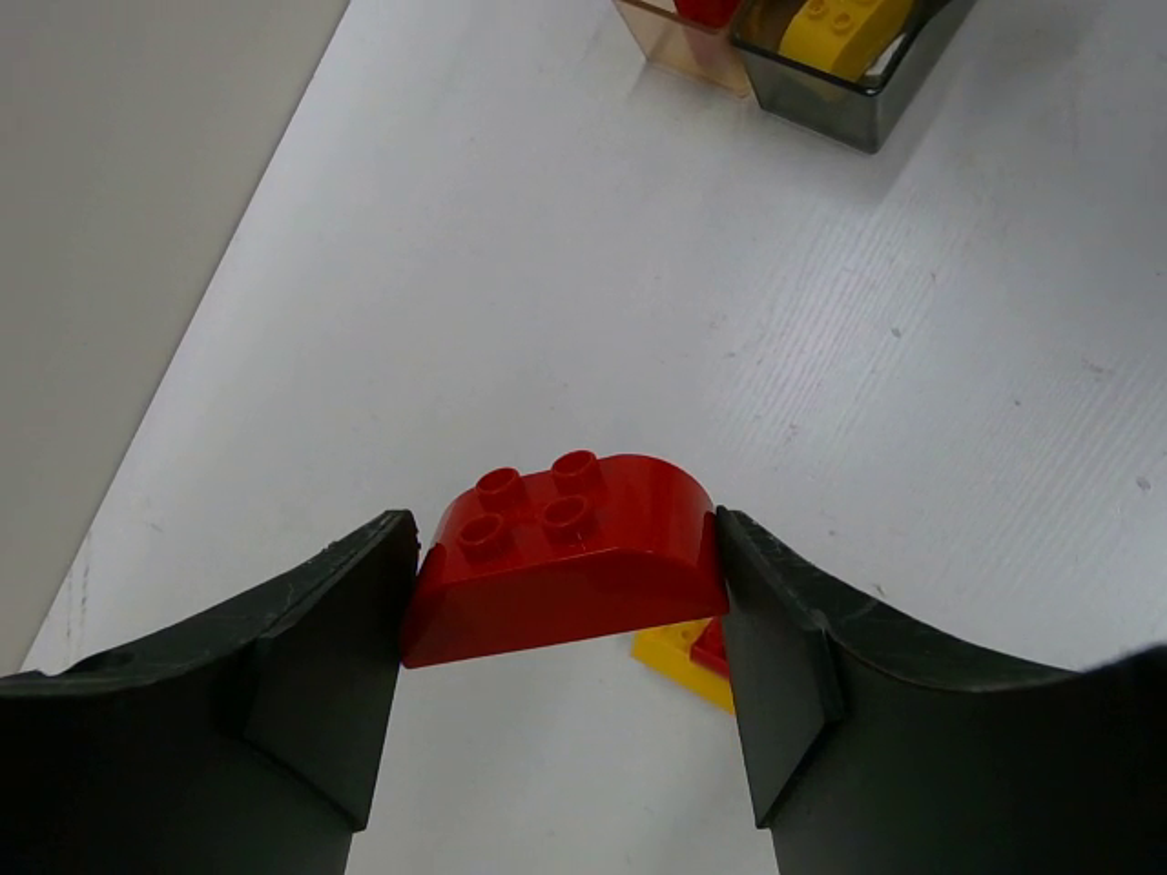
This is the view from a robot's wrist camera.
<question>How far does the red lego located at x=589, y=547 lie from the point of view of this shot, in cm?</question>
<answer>12.2 cm</answer>
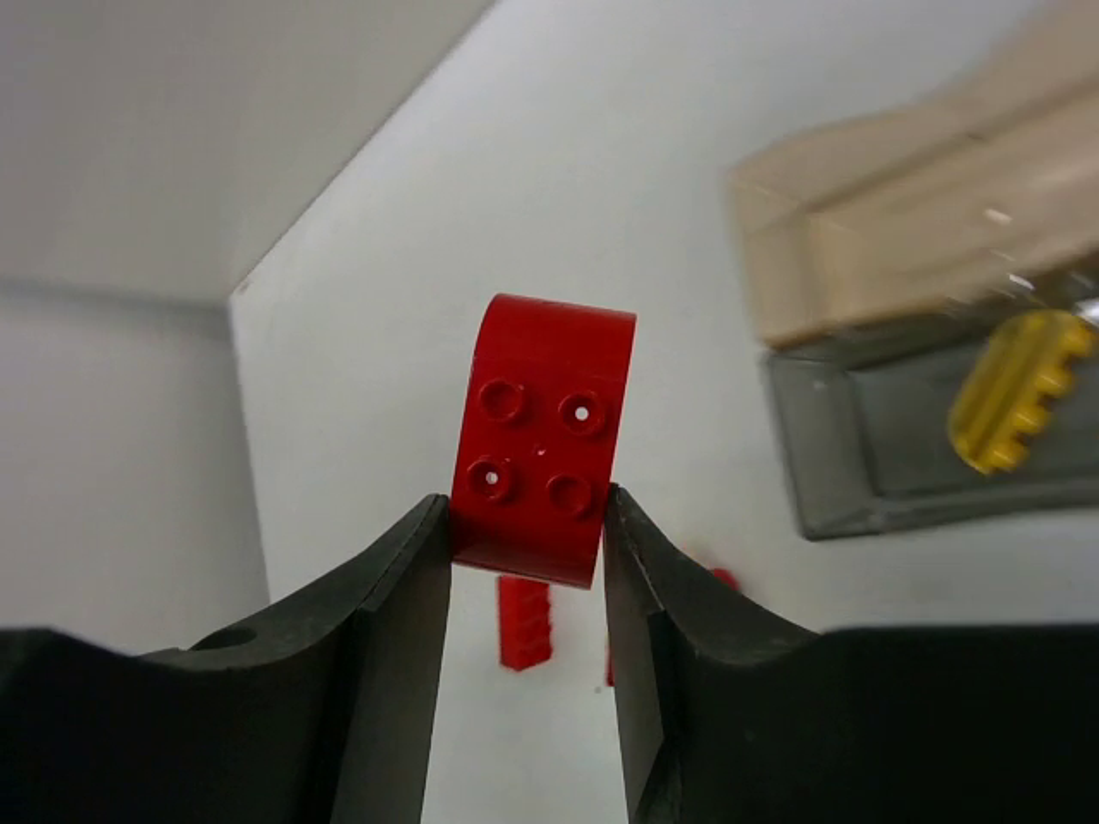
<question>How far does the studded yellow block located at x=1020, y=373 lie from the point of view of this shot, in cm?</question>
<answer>24.3 cm</answer>
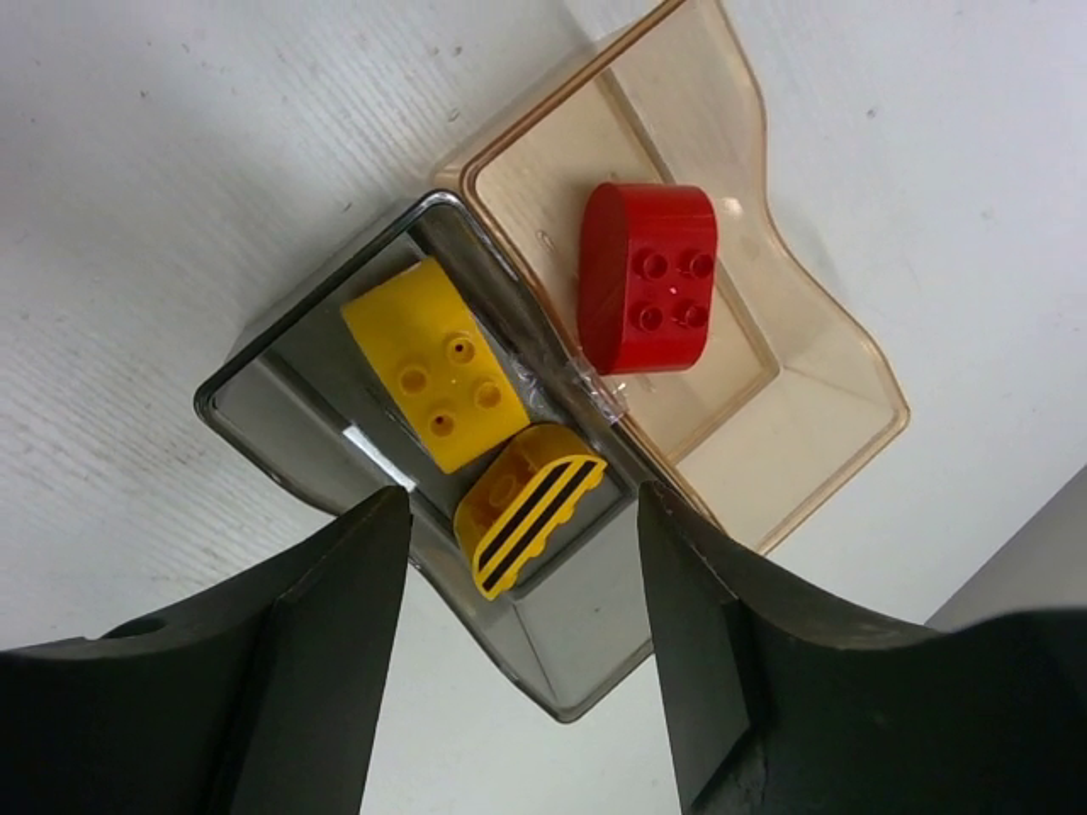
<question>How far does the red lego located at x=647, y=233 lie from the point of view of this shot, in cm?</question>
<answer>20.3 cm</answer>
